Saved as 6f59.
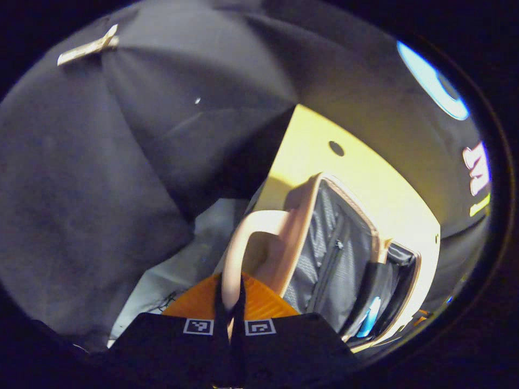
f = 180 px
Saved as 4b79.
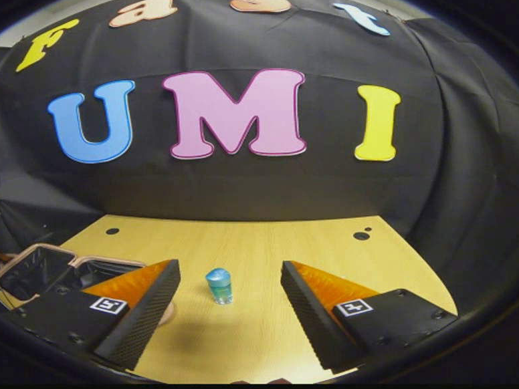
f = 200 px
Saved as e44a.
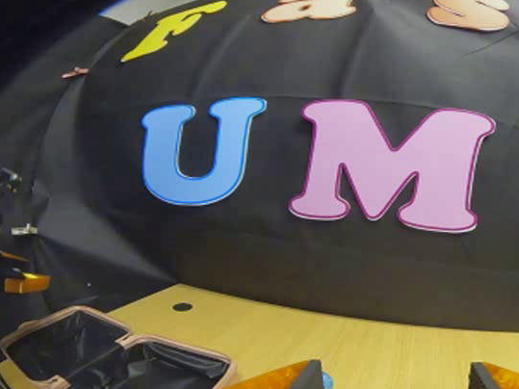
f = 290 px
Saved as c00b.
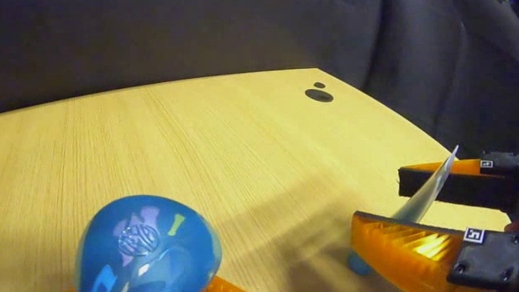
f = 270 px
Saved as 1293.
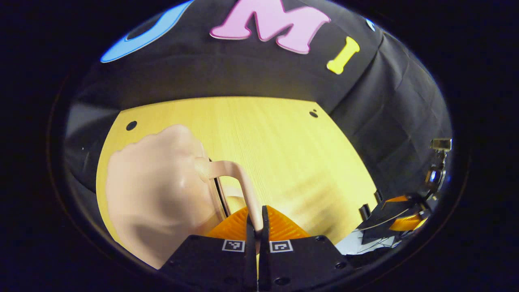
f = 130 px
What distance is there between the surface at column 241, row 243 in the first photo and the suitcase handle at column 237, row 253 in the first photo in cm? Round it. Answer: Estimated: 1 cm.
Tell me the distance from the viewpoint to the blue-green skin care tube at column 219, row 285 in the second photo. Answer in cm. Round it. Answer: Around 32 cm.
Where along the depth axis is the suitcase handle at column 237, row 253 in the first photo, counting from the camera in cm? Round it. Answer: About 13 cm.
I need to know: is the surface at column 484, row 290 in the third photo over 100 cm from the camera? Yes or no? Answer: no
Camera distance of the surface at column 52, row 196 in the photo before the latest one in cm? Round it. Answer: The camera is 21 cm from the surface at column 52, row 196 in the photo before the latest one.
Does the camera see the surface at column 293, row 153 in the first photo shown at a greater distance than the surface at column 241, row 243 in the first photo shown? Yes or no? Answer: yes
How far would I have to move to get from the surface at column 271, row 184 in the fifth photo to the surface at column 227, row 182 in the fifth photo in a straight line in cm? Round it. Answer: They're about 12 cm apart.
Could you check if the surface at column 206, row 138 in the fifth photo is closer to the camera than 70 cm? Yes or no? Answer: yes
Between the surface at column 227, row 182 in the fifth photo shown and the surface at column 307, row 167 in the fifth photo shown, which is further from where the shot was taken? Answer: The surface at column 307, row 167 in the fifth photo shown is more distant.
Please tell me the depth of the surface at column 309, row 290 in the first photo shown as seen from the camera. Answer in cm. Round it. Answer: About 21 cm.
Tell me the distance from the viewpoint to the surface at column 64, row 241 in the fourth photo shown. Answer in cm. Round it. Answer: Maybe 18 cm.
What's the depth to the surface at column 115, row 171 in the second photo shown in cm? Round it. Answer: 55 cm from the camera.
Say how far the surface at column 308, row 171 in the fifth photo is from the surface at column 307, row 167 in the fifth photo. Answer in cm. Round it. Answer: 2 cm
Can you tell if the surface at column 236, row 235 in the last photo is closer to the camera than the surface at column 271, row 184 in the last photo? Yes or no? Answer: yes
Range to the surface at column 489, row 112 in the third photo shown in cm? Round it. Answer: 41 cm or so.
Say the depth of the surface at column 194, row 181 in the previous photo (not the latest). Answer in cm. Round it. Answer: Depth: 28 cm.
